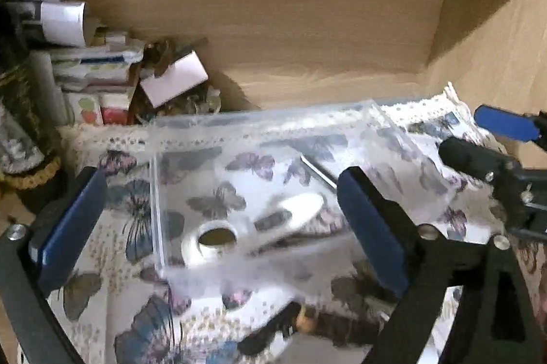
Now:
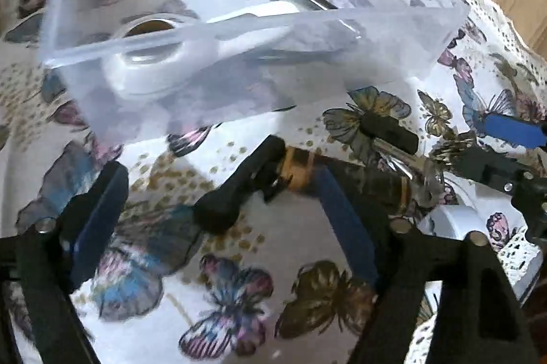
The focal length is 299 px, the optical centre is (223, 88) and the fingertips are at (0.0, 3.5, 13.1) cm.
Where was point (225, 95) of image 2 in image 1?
[263, 270]
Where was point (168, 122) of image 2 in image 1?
[223, 287]
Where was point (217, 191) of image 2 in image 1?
[254, 333]
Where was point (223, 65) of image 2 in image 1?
[263, 249]
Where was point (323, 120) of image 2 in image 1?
[330, 285]
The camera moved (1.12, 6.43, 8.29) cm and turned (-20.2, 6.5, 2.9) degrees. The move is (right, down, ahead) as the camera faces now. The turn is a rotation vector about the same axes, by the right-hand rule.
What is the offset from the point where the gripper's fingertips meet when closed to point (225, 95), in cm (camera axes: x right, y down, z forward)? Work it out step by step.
Match in image 1: (263, 270)
Lens distortion: too large to triangulate
Depth by eye ≈ 14.6 cm
Right of the camera = (x - centre x) · depth / focal length = (225 - 223) · 14.6 / 299 = 0.1 cm
Down from the camera = (y - centre y) · depth / focal length = (95 - 88) · 14.6 / 299 = 0.3 cm
From the fingertips = (right, down, depth) - fingertips = (0.1, 0.3, 14.6) - (0.0, 3.5, 13.1) = (0.1, -3.2, 1.5) cm
Would the fingertips close on that exact spot? no
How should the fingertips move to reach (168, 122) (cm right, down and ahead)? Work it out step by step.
Match in image 1: (223, 287)
Lens distortion: too large to triangulate
Depth by eye ≈ 15.1 cm
Right of the camera = (x - centre x) · depth / focal length = (168 - 223) · 15.1 / 299 = -2.8 cm
Down from the camera = (y - centre y) · depth / focal length = (122 - 88) · 15.1 / 299 = 1.7 cm
From the fingertips = (right, down, depth) - fingertips = (-2.8, 1.7, 15.1) - (0.0, 3.5, 13.1) = (-2.8, -1.8, 2.0) cm
Would the fingertips close on that exact spot? no
